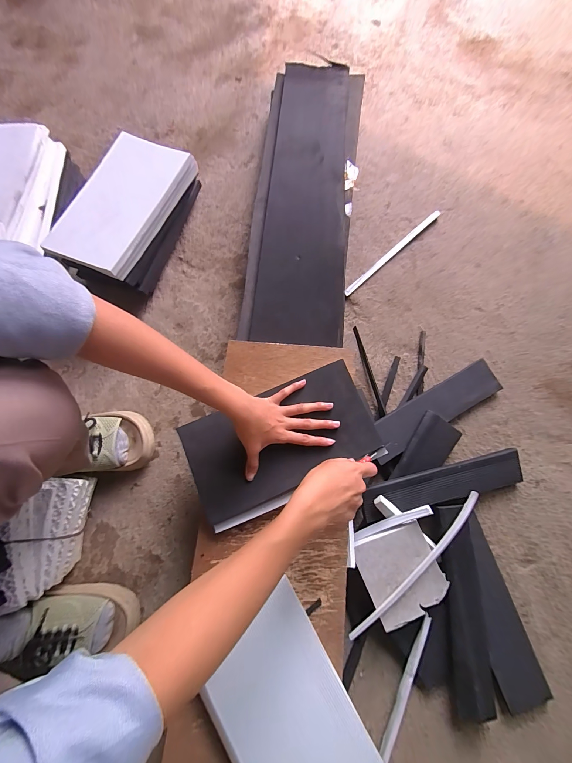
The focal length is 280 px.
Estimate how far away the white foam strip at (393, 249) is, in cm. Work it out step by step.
Endpoints: (345, 295), (439, 211)
Actual size: about 26.9 cm
Size in pixels = sqrt((439 - 345)^2 + (295 - 211)^2) = 126 px
Depth = focal length * actual size / size in pixels = 280 * 26.9 / 126 = 59.8 cm
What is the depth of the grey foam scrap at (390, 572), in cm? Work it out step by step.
Endpoints: (385, 532), (422, 616)
Actual size: about 13.8 cm
Size in pixels = sqrt((422 - 385)^2 + (616 - 532)^2) = 92 px
Depth = focal length * actual size / size in pixels = 280 * 13.8 / 92 = 42.0 cm
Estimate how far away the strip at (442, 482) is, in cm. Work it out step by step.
Endpoints: (362, 509), (521, 465)
Actual size: about 27.0 cm
Size in pixels = sqrt((521 - 362)^2 + (509 - 465)^2) = 165 px
Depth = focal length * actual size / size in pixels = 280 * 27.0 / 165 = 45.8 cm
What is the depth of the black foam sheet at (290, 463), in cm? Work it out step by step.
Endpoints: (195, 486), (370, 412)
Actual size: about 29.3 cm
Size in pixels = sqrt((370 - 195)^2 + (486 - 412)^2) = 190 px
Depth = focal length * actual size / size in pixels = 280 * 29.3 / 190 = 43.2 cm
